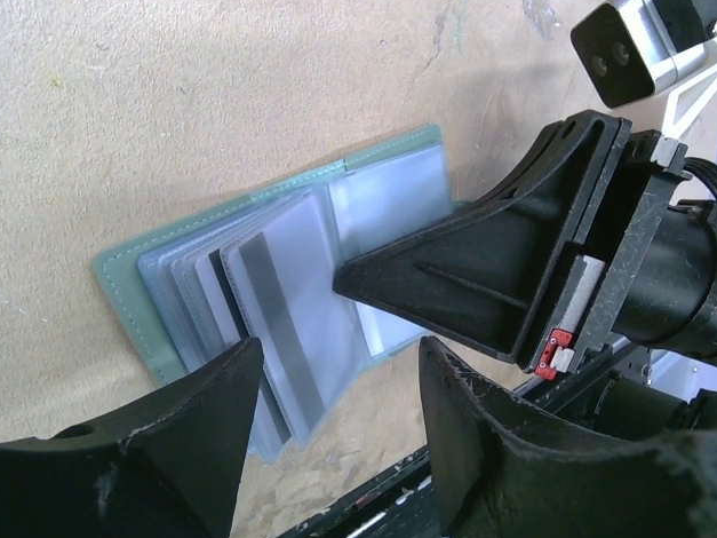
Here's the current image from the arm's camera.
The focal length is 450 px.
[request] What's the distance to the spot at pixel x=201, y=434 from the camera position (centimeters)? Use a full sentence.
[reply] The distance from the camera to the spot at pixel x=201, y=434 comes out to 9.0 centimetres.
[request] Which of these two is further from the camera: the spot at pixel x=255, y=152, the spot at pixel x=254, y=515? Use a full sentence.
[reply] Comparing the spot at pixel x=255, y=152 with the spot at pixel x=254, y=515, the object at greater depth is the spot at pixel x=254, y=515.
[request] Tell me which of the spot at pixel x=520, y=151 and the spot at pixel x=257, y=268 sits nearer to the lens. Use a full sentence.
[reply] Comparing how far the spot at pixel x=520, y=151 and the spot at pixel x=257, y=268 are from the camera, the nearer is the spot at pixel x=257, y=268.
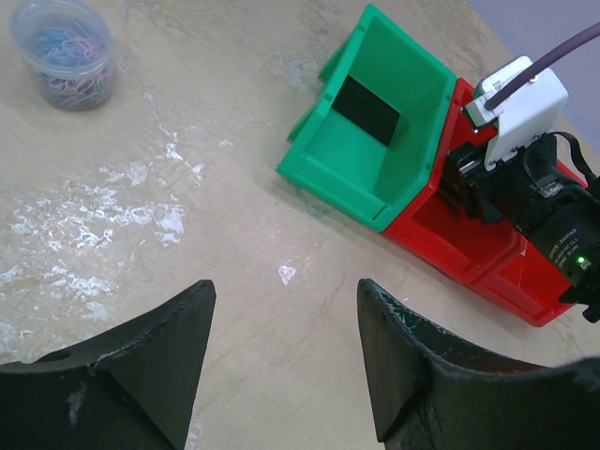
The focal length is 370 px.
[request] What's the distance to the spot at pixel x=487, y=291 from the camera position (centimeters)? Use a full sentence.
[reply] The distance from the camera to the spot at pixel x=487, y=291 comes out to 39.7 centimetres.
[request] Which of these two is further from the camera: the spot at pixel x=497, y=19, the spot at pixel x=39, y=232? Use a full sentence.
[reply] Comparing the spot at pixel x=497, y=19 with the spot at pixel x=39, y=232, the object at greater depth is the spot at pixel x=497, y=19.
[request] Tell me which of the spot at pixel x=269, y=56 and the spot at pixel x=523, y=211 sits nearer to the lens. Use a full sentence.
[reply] Comparing how far the spot at pixel x=269, y=56 and the spot at pixel x=523, y=211 are from the camera, the nearer is the spot at pixel x=523, y=211.
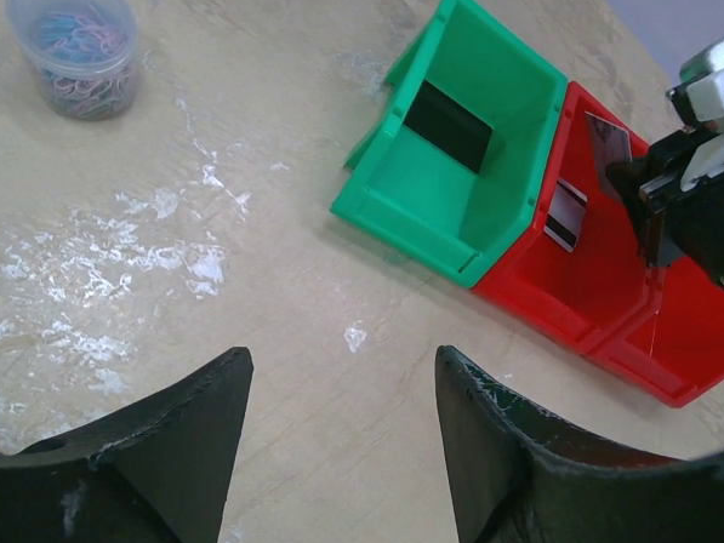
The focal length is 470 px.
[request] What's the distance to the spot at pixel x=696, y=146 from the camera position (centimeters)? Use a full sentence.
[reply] The distance from the camera to the spot at pixel x=696, y=146 comes out to 26.3 centimetres.
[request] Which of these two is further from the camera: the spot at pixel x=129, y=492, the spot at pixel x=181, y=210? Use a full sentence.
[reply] Comparing the spot at pixel x=129, y=492 with the spot at pixel x=181, y=210, the object at greater depth is the spot at pixel x=181, y=210.
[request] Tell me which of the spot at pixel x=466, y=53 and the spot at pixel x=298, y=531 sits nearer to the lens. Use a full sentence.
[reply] Comparing how far the spot at pixel x=466, y=53 and the spot at pixel x=298, y=531 are from the camera, the nearer is the spot at pixel x=298, y=531.
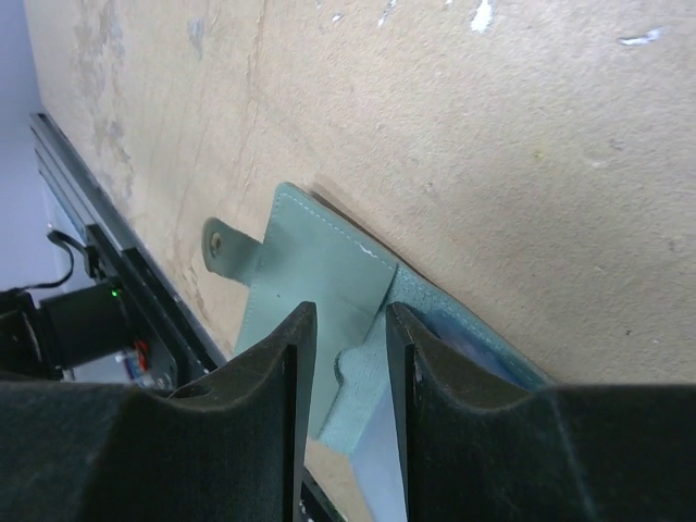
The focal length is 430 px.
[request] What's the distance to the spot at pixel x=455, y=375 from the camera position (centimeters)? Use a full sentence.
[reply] The distance from the camera to the spot at pixel x=455, y=375 comes out to 8.4 centimetres.
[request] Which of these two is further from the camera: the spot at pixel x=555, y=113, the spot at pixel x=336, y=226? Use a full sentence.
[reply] Comparing the spot at pixel x=555, y=113 with the spot at pixel x=336, y=226, the object at greater depth is the spot at pixel x=336, y=226.
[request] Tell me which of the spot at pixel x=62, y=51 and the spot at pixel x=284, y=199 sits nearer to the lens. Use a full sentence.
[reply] Comparing how far the spot at pixel x=62, y=51 and the spot at pixel x=284, y=199 are from the camera, the nearer is the spot at pixel x=284, y=199.
